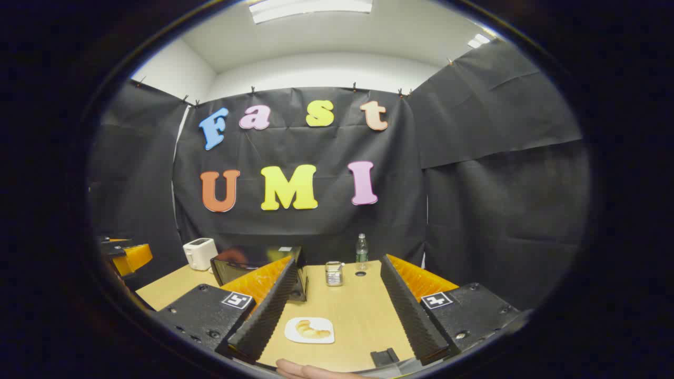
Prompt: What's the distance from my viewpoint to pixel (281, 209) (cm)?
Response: The depth is 100.7 cm.

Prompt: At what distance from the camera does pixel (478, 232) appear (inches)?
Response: 24.1 in from the camera.

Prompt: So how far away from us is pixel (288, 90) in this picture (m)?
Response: It's roughly 1.110 m from the lens.

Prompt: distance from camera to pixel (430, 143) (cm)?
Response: Close to 96.6 cm.

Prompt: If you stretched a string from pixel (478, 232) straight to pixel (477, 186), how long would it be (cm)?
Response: The distance is about 26.3 cm.

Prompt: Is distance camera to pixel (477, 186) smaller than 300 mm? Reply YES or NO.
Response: NO.

